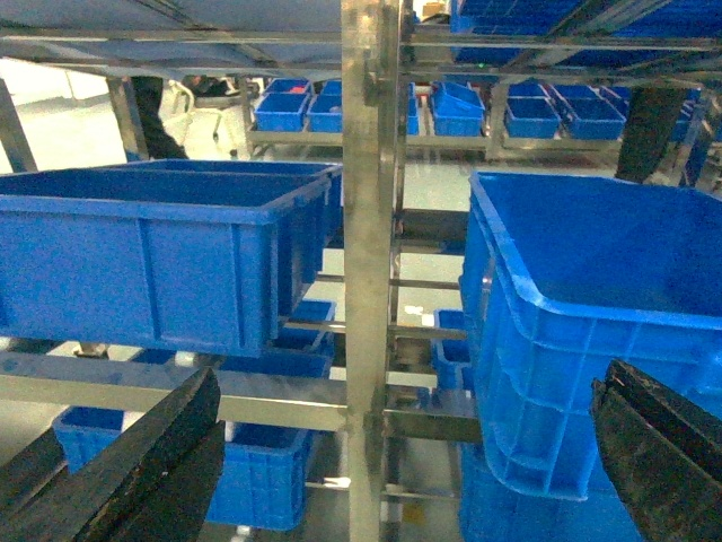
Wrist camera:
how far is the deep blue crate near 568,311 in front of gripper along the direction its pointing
0.154 meters.
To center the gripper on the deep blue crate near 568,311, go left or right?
Right.
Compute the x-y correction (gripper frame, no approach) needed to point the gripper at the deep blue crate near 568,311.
Right by 0.110 meters and down by 0.087 meters.
